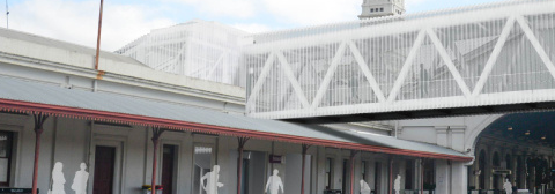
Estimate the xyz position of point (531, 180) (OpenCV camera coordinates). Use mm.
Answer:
(20446, 6768, 56213)

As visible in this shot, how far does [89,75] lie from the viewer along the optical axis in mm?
21565

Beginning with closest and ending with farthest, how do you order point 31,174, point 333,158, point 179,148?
point 31,174 → point 179,148 → point 333,158

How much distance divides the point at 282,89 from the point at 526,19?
10890mm

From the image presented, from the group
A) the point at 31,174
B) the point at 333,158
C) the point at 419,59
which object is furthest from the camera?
the point at 333,158

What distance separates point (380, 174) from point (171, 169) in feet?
53.9

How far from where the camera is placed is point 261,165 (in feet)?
91.1

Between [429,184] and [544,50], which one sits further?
[429,184]

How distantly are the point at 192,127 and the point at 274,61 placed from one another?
1497cm

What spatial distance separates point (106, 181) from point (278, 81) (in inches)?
459

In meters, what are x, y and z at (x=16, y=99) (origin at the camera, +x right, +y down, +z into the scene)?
(-4.69, 0.05, 13.35)

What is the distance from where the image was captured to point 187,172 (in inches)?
922

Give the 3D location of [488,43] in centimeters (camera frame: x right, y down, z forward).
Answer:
(763, -195, 2535)

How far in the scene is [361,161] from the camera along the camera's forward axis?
113 feet

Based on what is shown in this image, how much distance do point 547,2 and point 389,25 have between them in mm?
6485

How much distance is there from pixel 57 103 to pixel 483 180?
123 feet

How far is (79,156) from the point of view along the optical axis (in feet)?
64.6

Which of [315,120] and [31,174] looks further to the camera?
[315,120]

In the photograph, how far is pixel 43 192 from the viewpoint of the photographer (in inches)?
734

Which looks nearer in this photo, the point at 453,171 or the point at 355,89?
the point at 355,89

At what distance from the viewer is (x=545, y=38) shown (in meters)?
23.9

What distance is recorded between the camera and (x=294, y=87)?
30573 mm

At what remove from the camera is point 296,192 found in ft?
95.4
